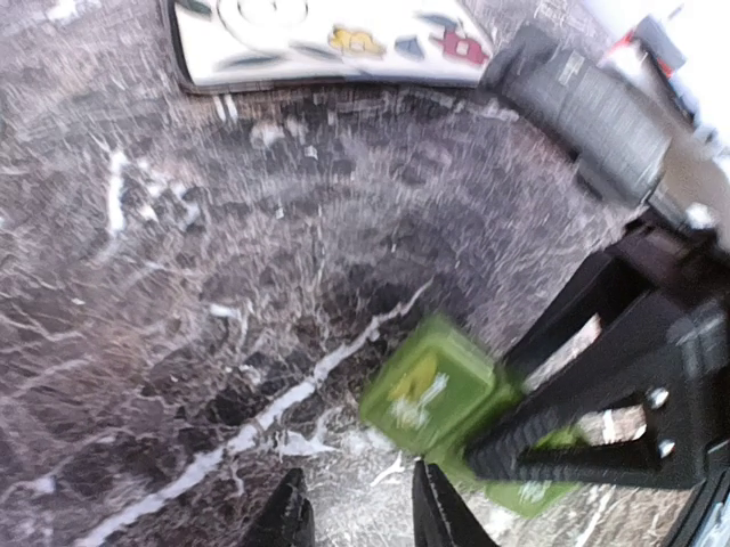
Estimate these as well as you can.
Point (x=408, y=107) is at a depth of 20.2 centimetres.
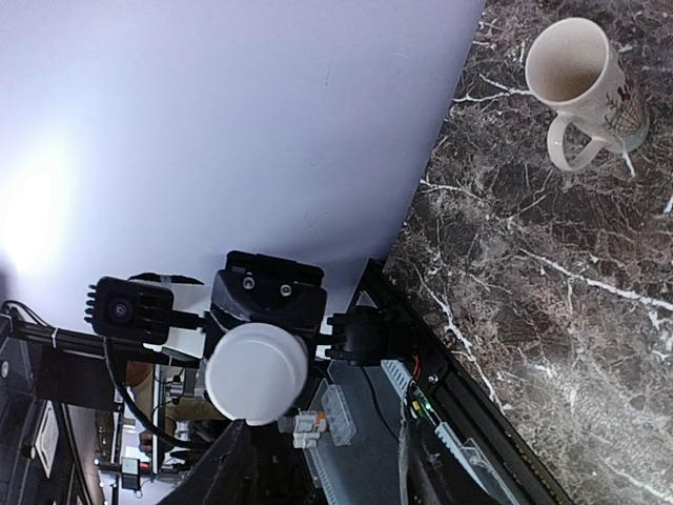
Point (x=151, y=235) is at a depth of 58.0 centimetres.
